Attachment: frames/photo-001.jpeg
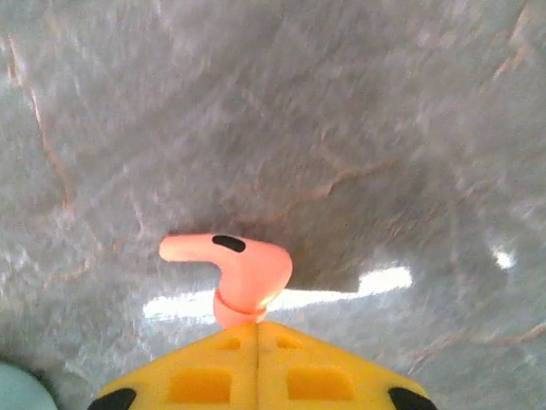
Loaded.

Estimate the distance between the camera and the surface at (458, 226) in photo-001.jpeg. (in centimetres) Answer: 9.6
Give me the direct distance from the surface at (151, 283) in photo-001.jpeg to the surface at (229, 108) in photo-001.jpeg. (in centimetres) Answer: 5.2
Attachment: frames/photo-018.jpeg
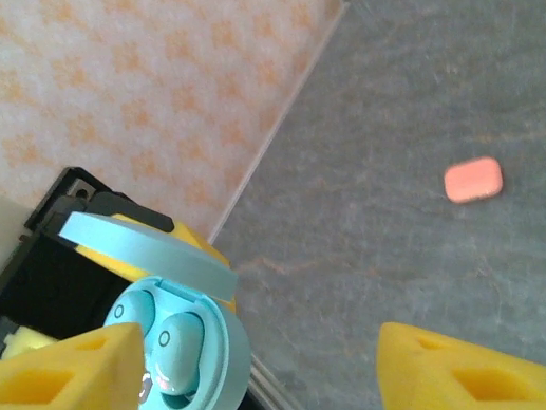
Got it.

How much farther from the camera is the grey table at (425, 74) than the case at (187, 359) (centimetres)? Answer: 48.4
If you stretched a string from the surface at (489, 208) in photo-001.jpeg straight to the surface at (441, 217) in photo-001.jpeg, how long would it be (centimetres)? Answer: 1.0
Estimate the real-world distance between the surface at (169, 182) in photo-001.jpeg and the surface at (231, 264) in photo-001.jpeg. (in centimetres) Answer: 2.5
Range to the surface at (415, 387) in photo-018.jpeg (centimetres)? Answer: 7.5
